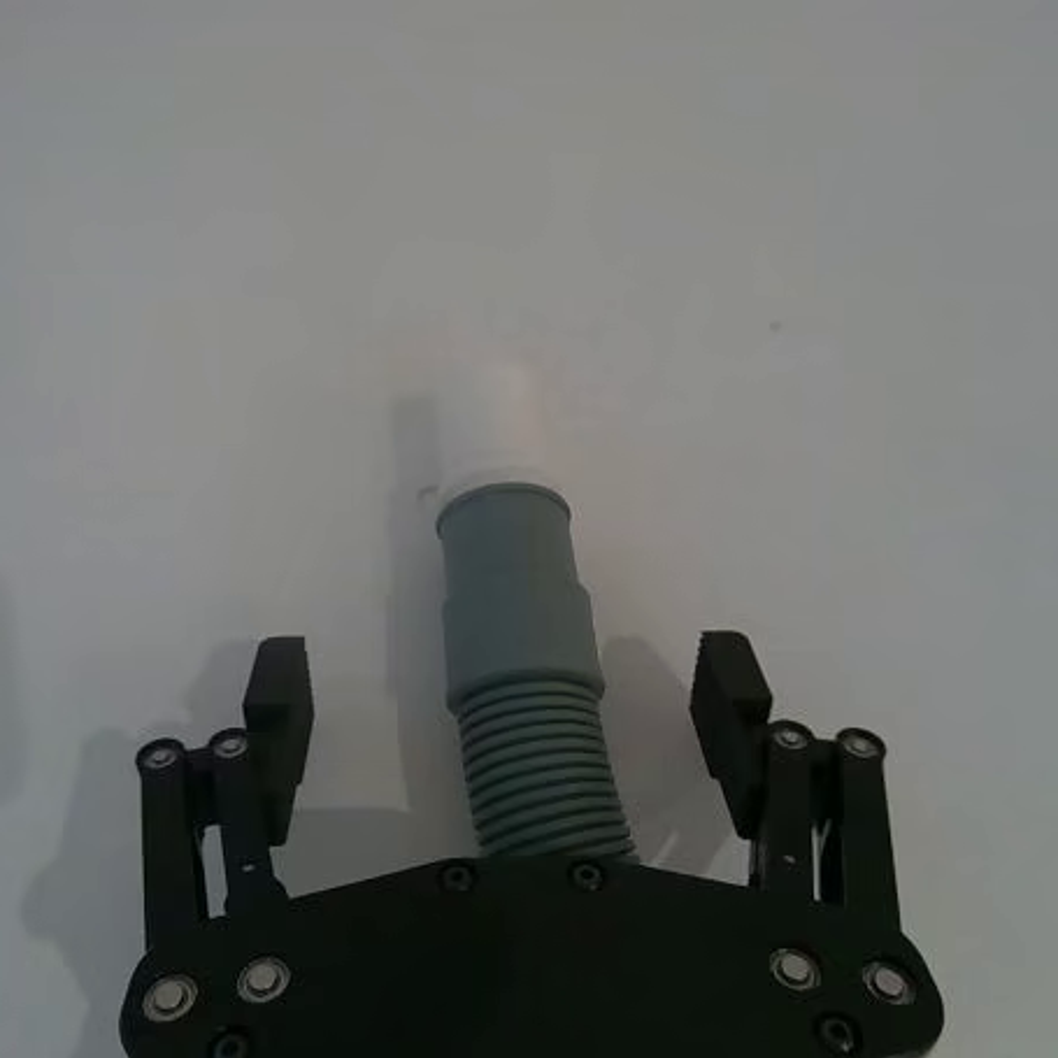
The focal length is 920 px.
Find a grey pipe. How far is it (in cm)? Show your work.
Location: (519, 745)
Edges: (447, 693), (598, 666)
Apparent size = sqrt((598 - 447)**2 + (693 - 666)**2) = 153 px
Actual size ~ 2.6 cm
Distance from the camera = focal length * actual size / apparent size = 920 * 2.6 / 153 = 15.6 cm
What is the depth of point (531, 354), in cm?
20.7
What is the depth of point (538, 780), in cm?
14.8
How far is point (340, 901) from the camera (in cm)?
11.6
